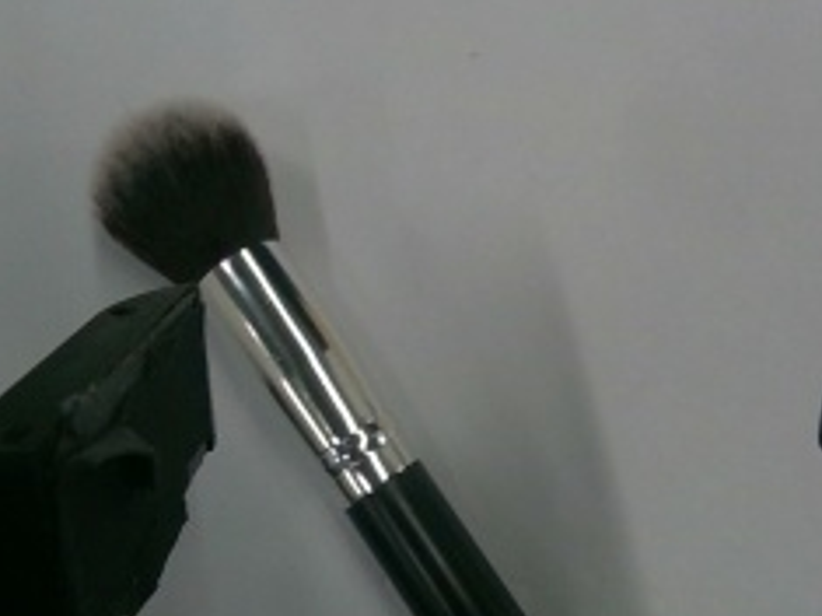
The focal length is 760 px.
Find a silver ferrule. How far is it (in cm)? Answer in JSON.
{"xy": [253, 299], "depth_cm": 14.3}
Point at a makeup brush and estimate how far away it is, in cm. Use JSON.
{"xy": [183, 194], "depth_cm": 14.3}
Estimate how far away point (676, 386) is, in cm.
16.2
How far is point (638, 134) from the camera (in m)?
0.178
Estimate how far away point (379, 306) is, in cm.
16.4
